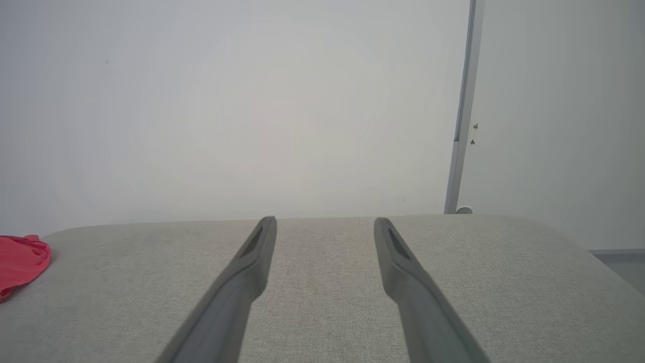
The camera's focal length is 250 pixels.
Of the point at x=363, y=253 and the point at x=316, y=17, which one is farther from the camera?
Given the point at x=316, y=17 and the point at x=363, y=253, the farther one from the lens is the point at x=316, y=17.
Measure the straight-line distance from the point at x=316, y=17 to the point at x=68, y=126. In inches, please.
The estimated distance from the point at x=68, y=126 to the point at x=316, y=17 is 25.4 in.
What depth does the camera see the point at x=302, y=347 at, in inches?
The point at x=302, y=347 has a depth from the camera of 9.4 in.
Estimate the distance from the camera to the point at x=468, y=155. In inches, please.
Relative to the camera, the point at x=468, y=155 sits at a depth of 24.4 in.
